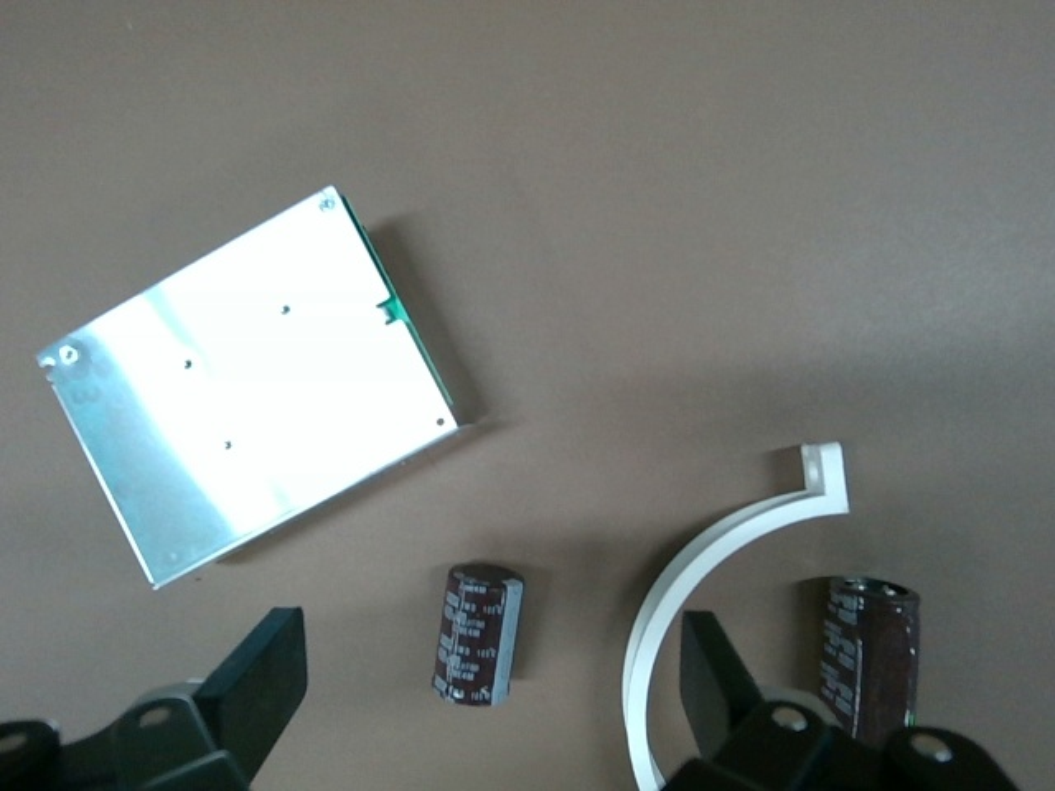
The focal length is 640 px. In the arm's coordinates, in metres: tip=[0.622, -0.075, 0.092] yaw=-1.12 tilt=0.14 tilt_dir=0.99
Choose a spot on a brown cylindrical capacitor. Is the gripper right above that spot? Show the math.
Brown cylindrical capacitor: at (485, 594)
Spot straight below the gripper: (525, 561)
Offset right in the image ≈ -0.013 m
Offset up in the image ≈ -0.006 m
Image right, in the arm's axes = (cos(yaw), sin(yaw)) = (cos(-1.12), sin(-1.12)) = (0.436, -0.900)
Image up, in the arm's axes = (-sin(yaw), cos(yaw)) = (0.900, 0.436)
Move = offset right × image right + offset up × image up = -0.013 × (0.436, -0.900) + (-0.006) × (0.900, 0.436) = (-0.011, 0.009) m
Target = tip + move = (0.622, -0.075) + (-0.011, 0.009) = (0.611, -0.066) m
Length of the move = √((-0.011)² + 0.009²) = 0.014 m
Lined up (within 0.02 m)? 0.014 < 0.02, so yes
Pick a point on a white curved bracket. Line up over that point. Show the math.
White curved bracket: at (821, 498)
Spot straight below the gripper: (525, 561)
Offset right in the image ≈ 0.109 m
Offset up in the image ≈ 0.028 m
Image right, in the arm's axes = (cos(yaw), sin(yaw)) = (cos(-1.12), sin(-1.12)) = (0.436, -0.900)
Image up, in the arm's axes = (-sin(yaw), cos(yaw)) = (0.900, 0.436)
Move = offset right × image right + offset up × image up = 0.109 × (0.436, -0.900) + 0.028 × (0.900, 0.436) = (0.073, -0.086) m
Target = tip + move = (0.622, -0.075) + (0.073, -0.086) = (0.695, -0.161) m
Length of the move = √(0.073² + (-0.086)²) = 0.113 m
Already lined up (within 0.02 m)? 0.113 ≥ 0.02, so no
